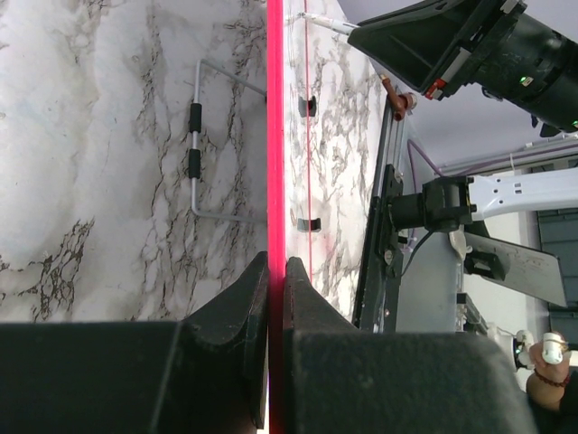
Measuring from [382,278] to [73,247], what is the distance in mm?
490

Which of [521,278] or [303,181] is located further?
[521,278]

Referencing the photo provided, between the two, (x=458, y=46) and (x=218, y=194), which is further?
(x=218, y=194)

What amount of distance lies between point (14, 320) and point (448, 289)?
937 millimetres

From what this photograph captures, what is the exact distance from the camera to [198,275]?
1.031ft

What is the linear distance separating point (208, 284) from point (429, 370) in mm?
302

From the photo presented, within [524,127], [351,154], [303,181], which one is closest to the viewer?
[303,181]

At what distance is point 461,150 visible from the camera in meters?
0.902

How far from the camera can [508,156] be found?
857 mm

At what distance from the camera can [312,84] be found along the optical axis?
1.682 ft

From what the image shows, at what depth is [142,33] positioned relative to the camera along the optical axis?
29.8 centimetres

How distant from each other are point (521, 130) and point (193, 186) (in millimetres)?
805

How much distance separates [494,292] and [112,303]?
1995 mm

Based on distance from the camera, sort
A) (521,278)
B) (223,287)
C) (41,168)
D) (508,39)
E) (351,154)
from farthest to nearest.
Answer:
(521,278)
(351,154)
(223,287)
(508,39)
(41,168)

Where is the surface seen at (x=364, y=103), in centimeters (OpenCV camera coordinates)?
(13.5, -21.7, 65.1)

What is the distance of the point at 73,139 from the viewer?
0.245m

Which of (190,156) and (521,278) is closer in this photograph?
(190,156)

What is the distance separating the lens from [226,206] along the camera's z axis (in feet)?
1.152

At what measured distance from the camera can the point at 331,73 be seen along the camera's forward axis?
22.19 inches

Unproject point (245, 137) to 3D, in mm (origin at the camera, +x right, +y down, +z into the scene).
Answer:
(-50, -91, 385)

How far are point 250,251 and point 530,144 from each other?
31.28 inches

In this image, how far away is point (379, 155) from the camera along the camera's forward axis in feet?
2.241

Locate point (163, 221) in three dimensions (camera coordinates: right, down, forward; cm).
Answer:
(-10.7, 0.0, 29.3)
